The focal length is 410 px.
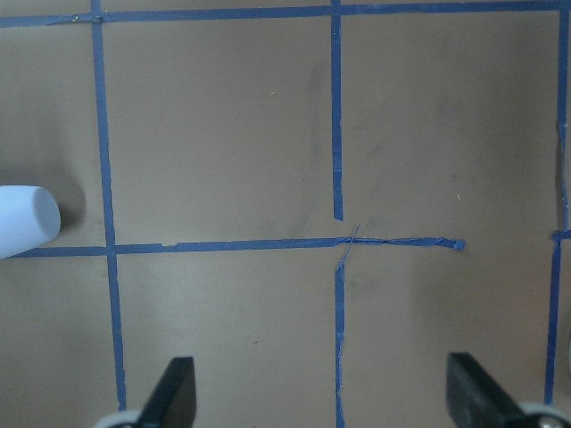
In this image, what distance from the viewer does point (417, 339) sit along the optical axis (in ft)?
1.52

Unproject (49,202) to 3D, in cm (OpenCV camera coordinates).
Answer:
(-23.8, -1.1, 41.4)

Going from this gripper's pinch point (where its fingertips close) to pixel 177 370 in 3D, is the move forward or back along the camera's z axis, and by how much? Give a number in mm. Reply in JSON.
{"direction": "back", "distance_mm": 27}

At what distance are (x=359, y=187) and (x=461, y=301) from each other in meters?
0.17

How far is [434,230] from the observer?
1.478ft

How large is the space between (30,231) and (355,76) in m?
0.36

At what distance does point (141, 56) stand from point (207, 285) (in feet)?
0.82

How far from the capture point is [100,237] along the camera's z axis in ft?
1.47

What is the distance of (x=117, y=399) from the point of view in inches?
18.56

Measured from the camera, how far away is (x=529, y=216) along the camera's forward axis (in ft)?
1.47

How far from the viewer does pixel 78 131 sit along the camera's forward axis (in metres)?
0.43

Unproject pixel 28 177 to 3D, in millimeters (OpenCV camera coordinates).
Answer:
(-275, -39, 441)

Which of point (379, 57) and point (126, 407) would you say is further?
point (126, 407)

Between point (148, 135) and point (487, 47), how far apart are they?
1.194 feet

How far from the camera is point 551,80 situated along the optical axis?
432mm

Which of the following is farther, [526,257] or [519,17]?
[526,257]

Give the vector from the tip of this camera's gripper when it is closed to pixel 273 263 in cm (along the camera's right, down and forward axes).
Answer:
(-2.7, -0.4, 29.3)

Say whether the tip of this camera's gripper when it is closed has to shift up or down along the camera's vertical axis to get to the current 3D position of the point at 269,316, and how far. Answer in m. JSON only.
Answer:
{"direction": "down", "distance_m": 0.056}

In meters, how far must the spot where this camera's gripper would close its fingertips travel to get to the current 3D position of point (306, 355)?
0.32

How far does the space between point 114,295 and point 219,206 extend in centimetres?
15.4

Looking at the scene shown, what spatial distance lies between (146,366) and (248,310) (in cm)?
13.2

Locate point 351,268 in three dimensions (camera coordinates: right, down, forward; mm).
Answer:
(70, 60, 455)

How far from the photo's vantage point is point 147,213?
17.55 inches

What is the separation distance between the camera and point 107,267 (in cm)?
45.3
